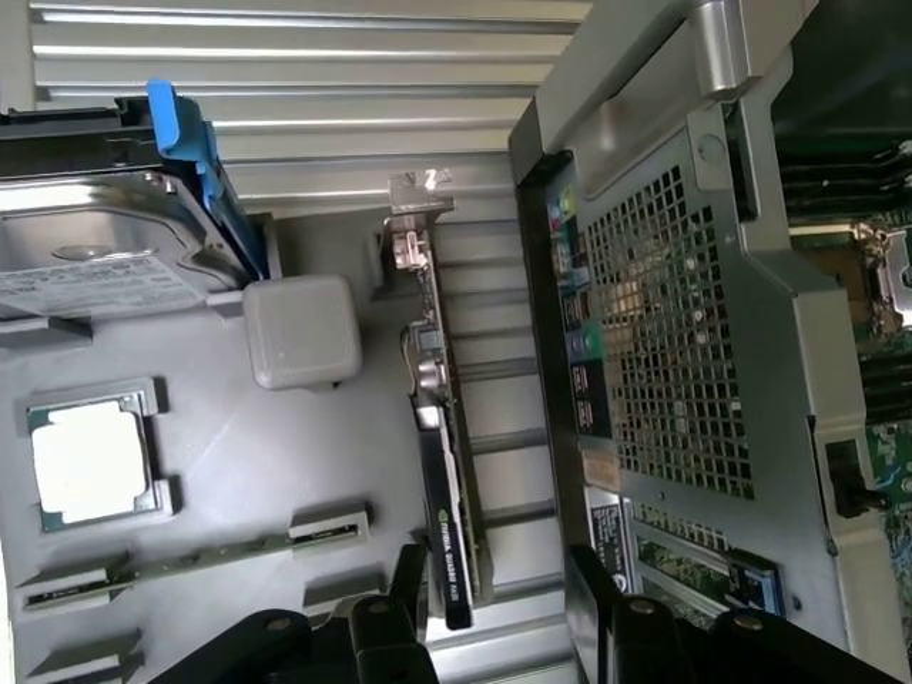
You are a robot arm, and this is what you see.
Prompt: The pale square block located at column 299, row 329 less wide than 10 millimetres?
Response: no

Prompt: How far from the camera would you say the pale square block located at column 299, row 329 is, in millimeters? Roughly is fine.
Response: about 148 millimetres

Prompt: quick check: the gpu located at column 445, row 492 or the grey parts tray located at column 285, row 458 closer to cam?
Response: the gpu

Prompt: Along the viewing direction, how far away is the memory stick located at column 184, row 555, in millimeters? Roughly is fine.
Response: about 262 millimetres

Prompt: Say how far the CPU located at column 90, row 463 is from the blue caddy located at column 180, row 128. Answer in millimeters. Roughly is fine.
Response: about 188 millimetres

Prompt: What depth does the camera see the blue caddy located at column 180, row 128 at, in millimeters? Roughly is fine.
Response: about 126 millimetres

